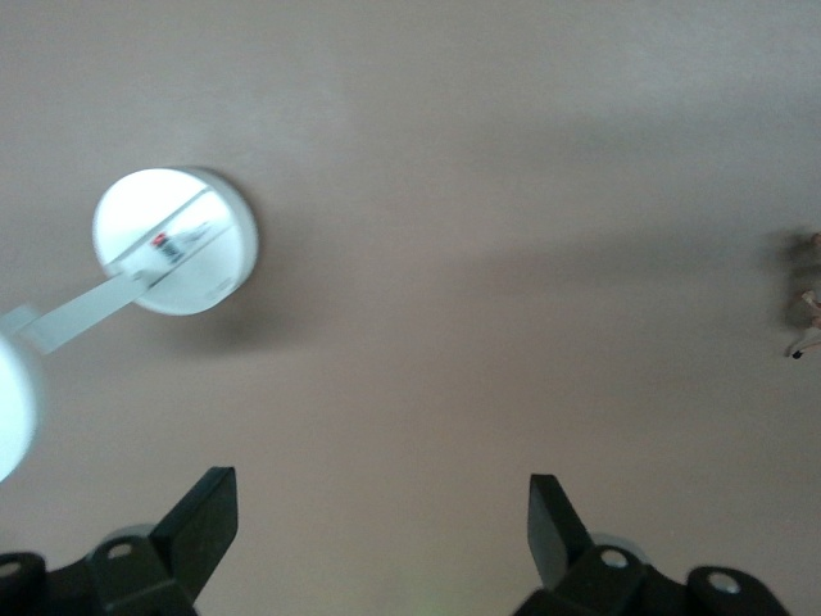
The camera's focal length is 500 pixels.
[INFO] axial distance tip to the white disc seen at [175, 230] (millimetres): 241
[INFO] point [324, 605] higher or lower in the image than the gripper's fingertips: lower
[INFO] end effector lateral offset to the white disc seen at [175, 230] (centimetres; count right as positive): -18
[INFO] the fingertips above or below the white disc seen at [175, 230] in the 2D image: below
